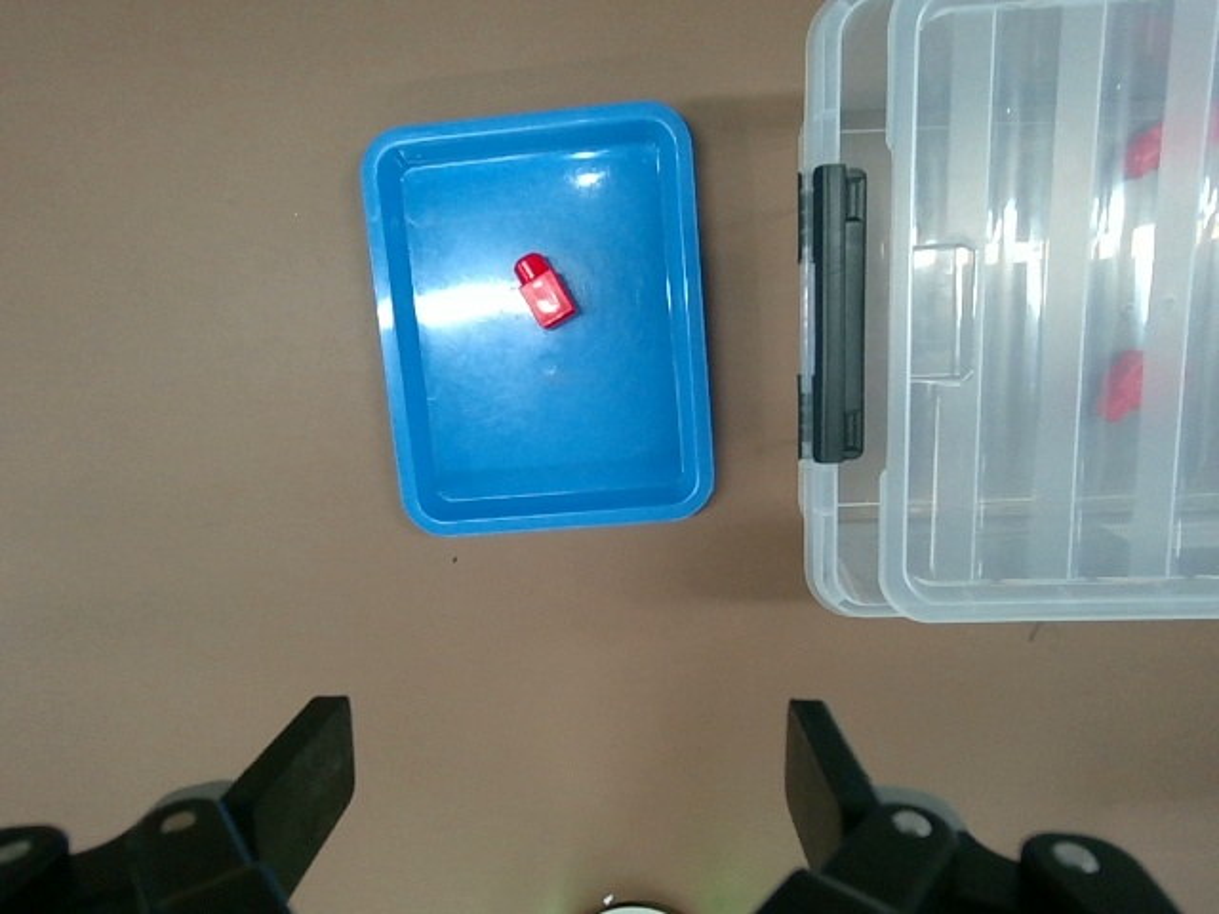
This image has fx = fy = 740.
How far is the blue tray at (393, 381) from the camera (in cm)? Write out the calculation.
Physical size ≈ 33.3 cm
Edge pixels: (523, 115), (560, 528)
Apparent size = √((560 - 523)² + (528 - 115)²) = 415 px
Depth = focal length · physical size / apparent size = 740 · 33.3 / 415 = 59.4 cm
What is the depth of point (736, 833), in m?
0.694
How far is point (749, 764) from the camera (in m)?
0.682
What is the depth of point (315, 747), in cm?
13.3
